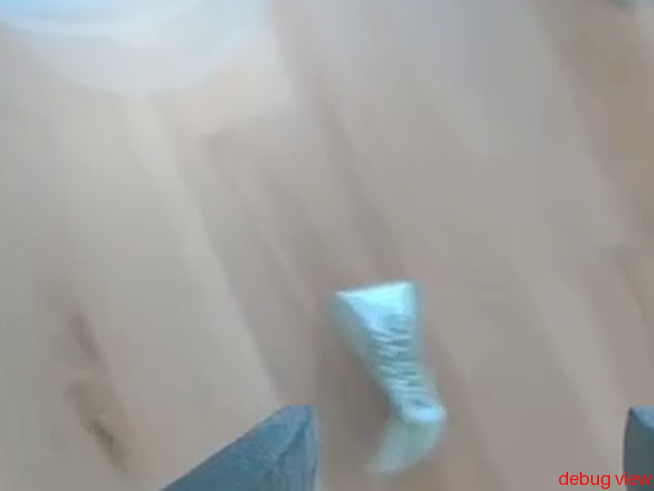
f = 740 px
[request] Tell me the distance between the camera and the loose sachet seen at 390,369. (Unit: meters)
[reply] 0.224
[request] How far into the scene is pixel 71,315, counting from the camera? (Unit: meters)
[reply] 0.233
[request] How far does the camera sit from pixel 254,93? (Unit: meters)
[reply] 0.249
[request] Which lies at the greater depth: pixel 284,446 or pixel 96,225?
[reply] pixel 96,225
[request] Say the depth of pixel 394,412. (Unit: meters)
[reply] 0.225
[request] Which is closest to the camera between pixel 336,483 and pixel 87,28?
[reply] pixel 87,28
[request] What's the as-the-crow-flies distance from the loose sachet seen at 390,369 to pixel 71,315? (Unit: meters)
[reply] 0.099
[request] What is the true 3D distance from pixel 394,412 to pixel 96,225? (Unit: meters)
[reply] 0.110
